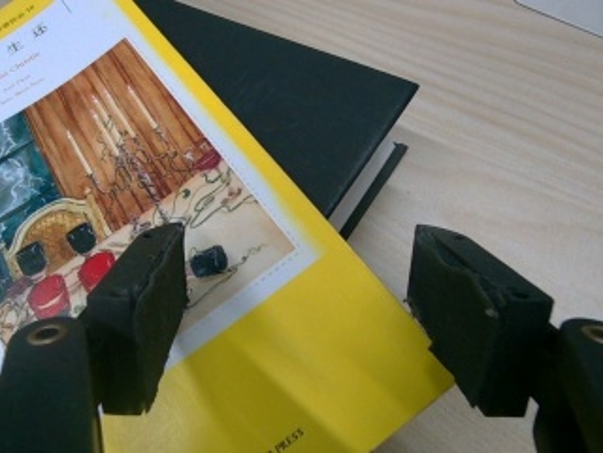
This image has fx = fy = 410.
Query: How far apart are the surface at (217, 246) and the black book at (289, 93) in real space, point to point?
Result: 8.0 centimeters
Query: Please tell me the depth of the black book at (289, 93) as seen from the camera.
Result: 15.2 centimeters
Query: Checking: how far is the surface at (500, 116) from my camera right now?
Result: 18.9 centimeters
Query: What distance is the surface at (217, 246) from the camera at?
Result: 9.4 centimeters
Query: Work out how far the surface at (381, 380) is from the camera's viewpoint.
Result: 8.2 centimeters
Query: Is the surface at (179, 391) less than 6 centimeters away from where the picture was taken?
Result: no
